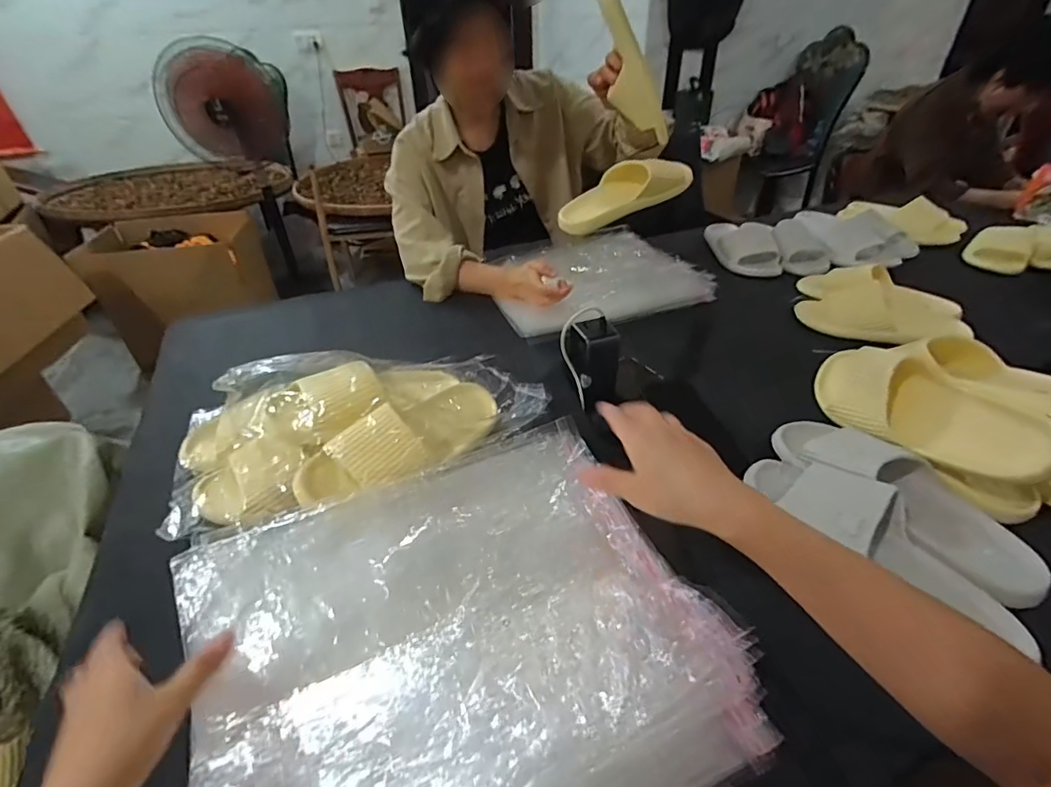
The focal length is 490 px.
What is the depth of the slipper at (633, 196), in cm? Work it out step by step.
Opposite edges: (557, 224), (689, 167)
Actual size across the line of sight ≈ 23.5 cm
Apparent size = sqrt((689 - 557)^2 + (224 - 167)^2) = 144 px
Distance = focal length * actual size / apparent size = 490 * 23.5 / 144 = 80.0 cm
